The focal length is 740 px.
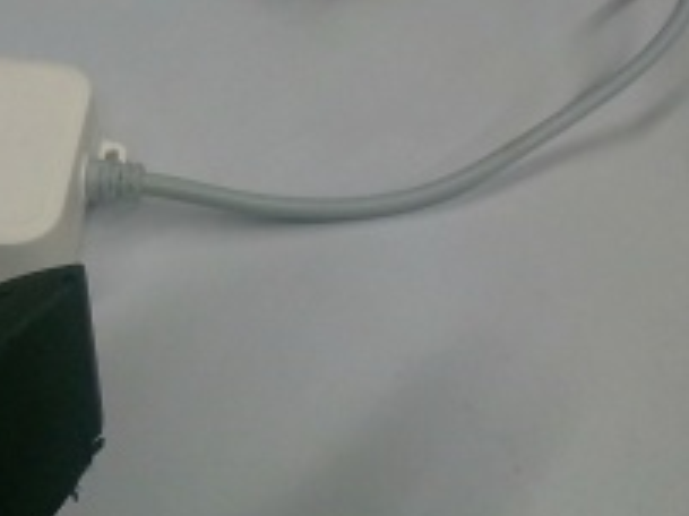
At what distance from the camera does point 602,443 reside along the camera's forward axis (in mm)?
218

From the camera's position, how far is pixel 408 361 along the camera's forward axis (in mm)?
225

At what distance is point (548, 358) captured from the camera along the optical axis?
233 millimetres

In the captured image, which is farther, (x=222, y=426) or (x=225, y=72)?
(x=225, y=72)

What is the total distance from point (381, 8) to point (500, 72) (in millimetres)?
60

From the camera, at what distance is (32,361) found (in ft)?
0.247

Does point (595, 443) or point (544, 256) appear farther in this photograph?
point (544, 256)

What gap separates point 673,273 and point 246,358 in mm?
157

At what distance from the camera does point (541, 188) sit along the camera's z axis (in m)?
0.275

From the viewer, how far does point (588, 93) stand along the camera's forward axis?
0.311 metres

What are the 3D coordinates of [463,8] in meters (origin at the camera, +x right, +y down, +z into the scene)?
(0.055, -0.115, 0.333)

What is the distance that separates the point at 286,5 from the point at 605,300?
7.07 inches

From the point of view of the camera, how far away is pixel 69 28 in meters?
0.284

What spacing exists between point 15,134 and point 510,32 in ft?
0.709

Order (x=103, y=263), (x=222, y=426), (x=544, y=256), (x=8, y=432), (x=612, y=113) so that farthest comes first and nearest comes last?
(x=612, y=113)
(x=544, y=256)
(x=103, y=263)
(x=222, y=426)
(x=8, y=432)

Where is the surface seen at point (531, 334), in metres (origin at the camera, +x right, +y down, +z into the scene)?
(0.061, 0.025, 0.237)

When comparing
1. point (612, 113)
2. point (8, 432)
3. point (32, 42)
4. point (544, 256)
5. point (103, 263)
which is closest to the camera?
point (8, 432)

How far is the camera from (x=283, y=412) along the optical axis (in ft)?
0.687

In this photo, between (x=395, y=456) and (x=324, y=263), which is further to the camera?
(x=324, y=263)

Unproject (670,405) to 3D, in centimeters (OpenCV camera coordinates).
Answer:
(10.4, 4.7, 23.0)

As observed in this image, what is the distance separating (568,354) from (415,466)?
2.59 inches

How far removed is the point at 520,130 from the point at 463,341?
104mm

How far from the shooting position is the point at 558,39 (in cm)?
33.2
